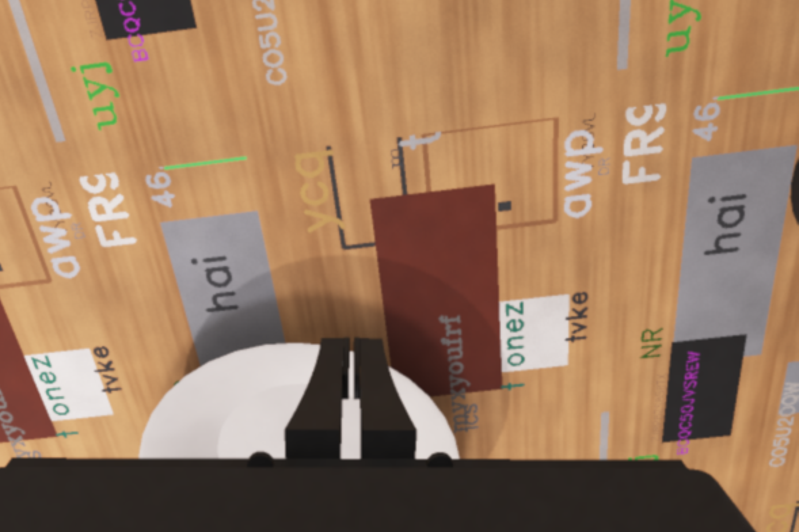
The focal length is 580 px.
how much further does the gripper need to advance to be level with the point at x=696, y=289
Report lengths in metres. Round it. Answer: Approx. 0.12 m.
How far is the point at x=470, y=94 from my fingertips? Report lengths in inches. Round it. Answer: 6 in away.
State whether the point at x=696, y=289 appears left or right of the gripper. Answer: right
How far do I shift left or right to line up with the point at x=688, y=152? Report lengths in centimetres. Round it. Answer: 16 cm right, roughly.
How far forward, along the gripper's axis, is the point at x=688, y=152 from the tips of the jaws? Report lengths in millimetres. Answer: Roughly 119 mm.
